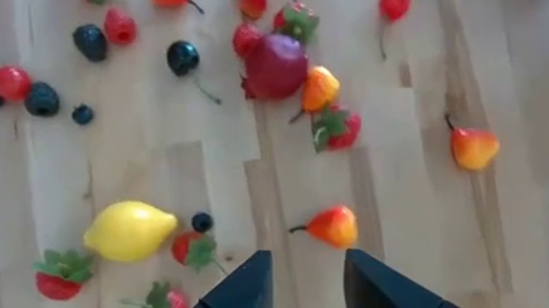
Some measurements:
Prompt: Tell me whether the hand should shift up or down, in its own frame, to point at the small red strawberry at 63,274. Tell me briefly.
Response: Shift down.

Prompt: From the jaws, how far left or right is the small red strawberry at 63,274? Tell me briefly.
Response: Maybe 15.9 centimetres left.

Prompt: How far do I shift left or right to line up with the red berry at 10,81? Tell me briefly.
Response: 20.7 centimetres left, more or less.

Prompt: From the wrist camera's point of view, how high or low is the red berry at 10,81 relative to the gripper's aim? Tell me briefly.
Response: Moving 3.5 centimetres up aligns it.

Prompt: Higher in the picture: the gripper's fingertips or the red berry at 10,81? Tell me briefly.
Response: The red berry at 10,81 is higher in the picture.

